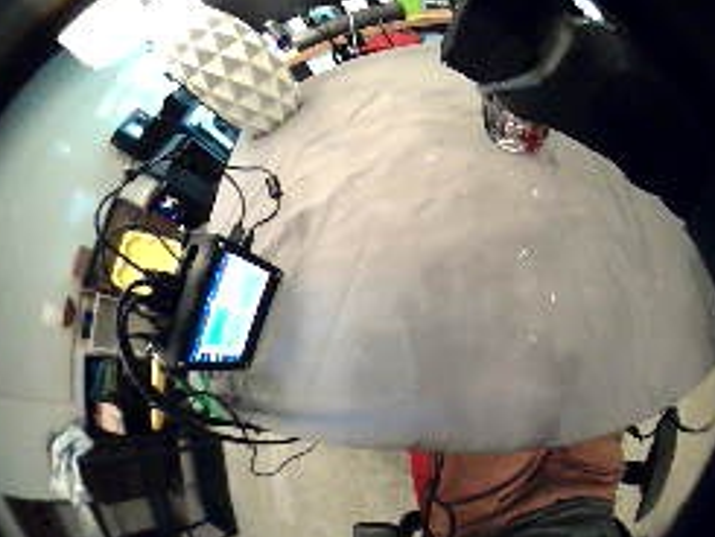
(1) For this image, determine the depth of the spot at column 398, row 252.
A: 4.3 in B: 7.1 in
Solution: B
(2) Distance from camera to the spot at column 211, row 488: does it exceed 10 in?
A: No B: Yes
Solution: B
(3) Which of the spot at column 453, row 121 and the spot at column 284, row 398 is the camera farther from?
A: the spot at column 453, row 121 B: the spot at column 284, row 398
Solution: A
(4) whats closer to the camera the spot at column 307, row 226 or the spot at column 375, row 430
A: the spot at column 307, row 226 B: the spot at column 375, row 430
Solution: B
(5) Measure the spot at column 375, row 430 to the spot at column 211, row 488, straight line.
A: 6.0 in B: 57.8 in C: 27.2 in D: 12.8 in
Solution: B
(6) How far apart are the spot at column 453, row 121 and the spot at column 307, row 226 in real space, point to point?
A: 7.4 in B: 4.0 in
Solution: A
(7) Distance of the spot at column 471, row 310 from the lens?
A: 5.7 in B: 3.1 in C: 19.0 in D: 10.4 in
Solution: A
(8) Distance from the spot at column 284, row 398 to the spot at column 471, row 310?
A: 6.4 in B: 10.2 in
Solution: A
